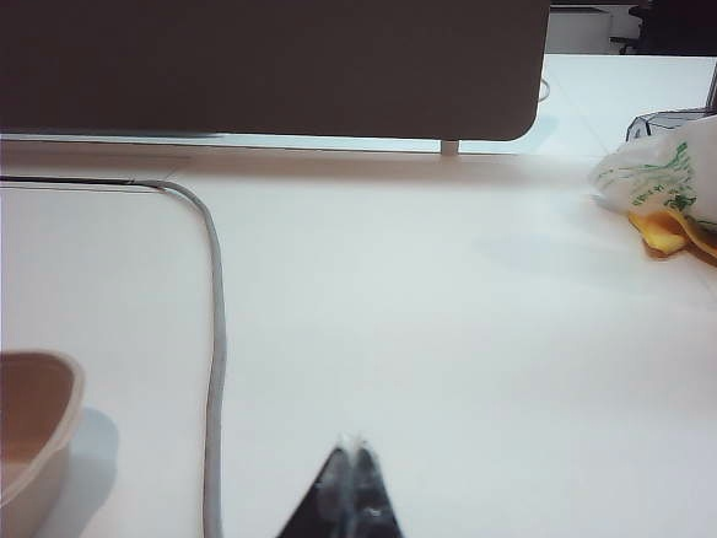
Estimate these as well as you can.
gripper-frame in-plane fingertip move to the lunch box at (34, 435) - Left 18.4 centimeters / down 15.7 centimeters
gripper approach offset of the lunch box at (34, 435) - 12.9 centimeters
